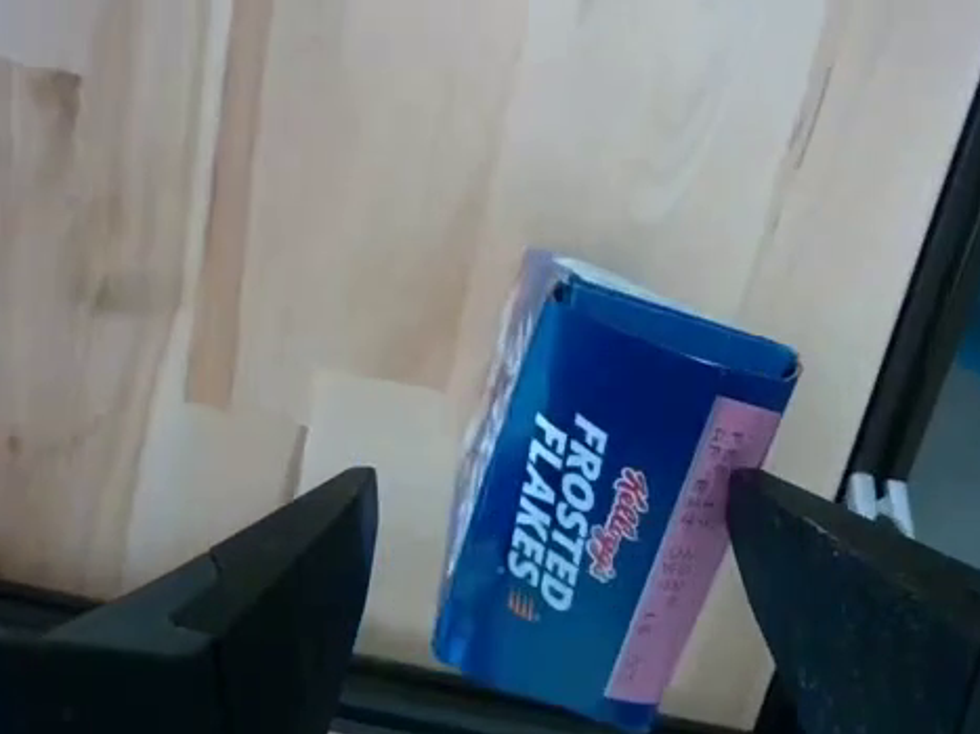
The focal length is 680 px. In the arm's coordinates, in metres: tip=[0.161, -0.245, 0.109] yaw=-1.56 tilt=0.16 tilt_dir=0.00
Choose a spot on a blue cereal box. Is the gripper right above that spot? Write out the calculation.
Blue cereal box: pixel (611, 523)
Going straight down, the gripper lands at: (560, 496)
Gap right in the picture: about 0.008 m
Gap up in the picture: about -0.004 m
Picture right, in the arm's axes = (cos(yaw), sin(yaw)) = (cos(-1.56), sin(-1.56)) = (0.011, -1.000)
Picture up, in the arm's axes = (-sin(yaw), cos(yaw)) = (1.000, 0.011)
Move = gap right * picture right + gap up * picture up = 0.008 * (0.011, -1.000) + (-0.004) * (1.000, 0.011) = (-0.004, -0.008) m
Goal = tip + move = (0.161, -0.245) + (-0.004, -0.008) = (0.157, -0.253) m
Distance to move = sqrt((-0.004)^2 + (-0.008)^2) = 0.009 m
Lined up (within 0.02 m)? 0.009 < 0.02, so yes
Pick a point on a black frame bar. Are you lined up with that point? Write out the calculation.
Black frame bar: pixel (945, 273)
Going straight down, the gripper lands at: (560, 496)
Gap right in the picture: about 0.135 m
Gap up in the picture: about 0.034 m
Picture right, in the arm's axes = (cos(yaw), sin(yaw)) = (cos(-1.56), sin(-1.56)) = (0.011, -1.000)
Picture up, in the arm's axes = (-sin(yaw), cos(yaw)) = (1.000, 0.011)
Move = gap right * picture right + gap up * picture up = 0.135 * (0.011, -1.000) + 0.034 * (1.000, 0.011) = (0.035, -0.135) m
Goal = tip + move = (0.161, -0.245) + (0.035, -0.135) = (0.196, -0.380) m
Distance to move = sqrt(0.035^2 + (-0.135)^2) = 0.139 m
Lined up (within 0.02 m)? 0.139 >= 0.02, so no
